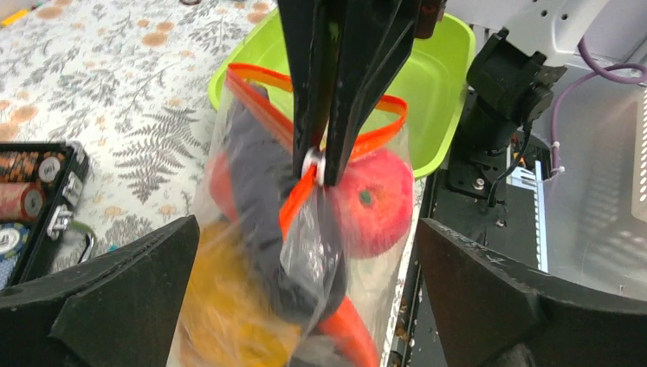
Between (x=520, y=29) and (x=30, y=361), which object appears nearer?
(x=30, y=361)

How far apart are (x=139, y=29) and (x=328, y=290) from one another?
0.627 metres

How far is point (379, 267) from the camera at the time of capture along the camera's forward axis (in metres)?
0.215

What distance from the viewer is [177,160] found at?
0.451 meters

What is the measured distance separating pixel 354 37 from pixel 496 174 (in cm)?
40.5

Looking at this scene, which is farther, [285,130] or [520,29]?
[520,29]

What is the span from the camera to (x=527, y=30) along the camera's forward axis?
37.7cm

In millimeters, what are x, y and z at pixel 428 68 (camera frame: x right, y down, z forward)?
(169, -185, 606)

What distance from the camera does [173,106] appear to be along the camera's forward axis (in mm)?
507

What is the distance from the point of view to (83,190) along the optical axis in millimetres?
414

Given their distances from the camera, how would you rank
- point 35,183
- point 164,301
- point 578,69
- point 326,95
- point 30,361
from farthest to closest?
1. point 578,69
2. point 35,183
3. point 326,95
4. point 164,301
5. point 30,361

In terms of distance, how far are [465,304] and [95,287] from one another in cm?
9.3

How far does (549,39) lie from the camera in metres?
0.364

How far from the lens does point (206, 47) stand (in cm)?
59.5

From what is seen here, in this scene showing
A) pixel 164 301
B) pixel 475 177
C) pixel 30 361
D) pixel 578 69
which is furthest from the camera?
pixel 578 69

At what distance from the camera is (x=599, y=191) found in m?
0.482

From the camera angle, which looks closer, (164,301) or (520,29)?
(164,301)

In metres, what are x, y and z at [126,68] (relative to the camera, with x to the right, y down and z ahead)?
(-0.296, -0.172, 0.546)

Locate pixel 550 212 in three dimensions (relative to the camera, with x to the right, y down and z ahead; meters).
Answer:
(0.273, 0.034, 0.455)

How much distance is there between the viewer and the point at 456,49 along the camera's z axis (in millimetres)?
560

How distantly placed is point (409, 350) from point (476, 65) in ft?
1.021

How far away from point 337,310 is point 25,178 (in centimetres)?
38.7

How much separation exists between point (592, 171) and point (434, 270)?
492mm
